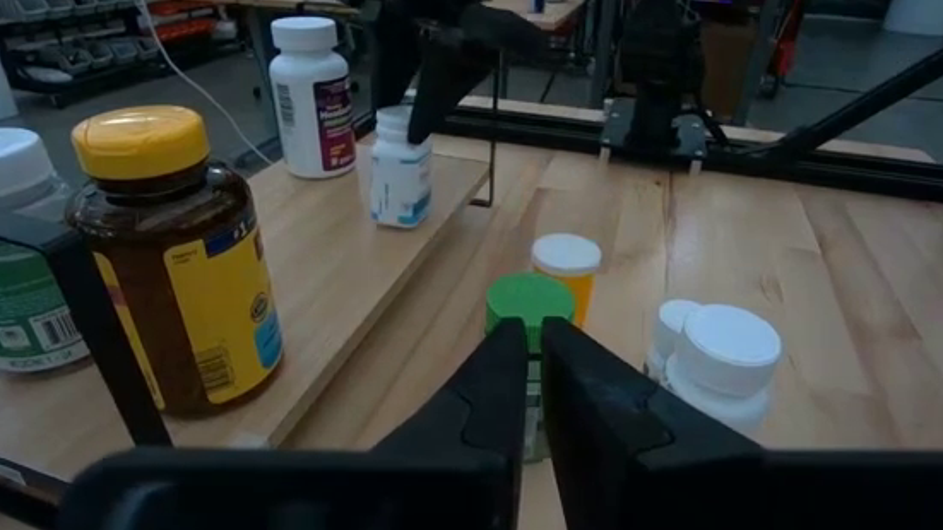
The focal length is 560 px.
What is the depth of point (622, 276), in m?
0.468
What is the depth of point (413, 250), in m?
0.406
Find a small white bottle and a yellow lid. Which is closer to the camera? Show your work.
Small white bottle: pixel (308, 69), depth ≈ 44.8 cm
Yellow lid: pixel (137, 142), depth ≈ 20.8 cm
Compare the depths: 20.8 < 44.8
Closer: yellow lid
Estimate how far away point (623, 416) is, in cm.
6.7
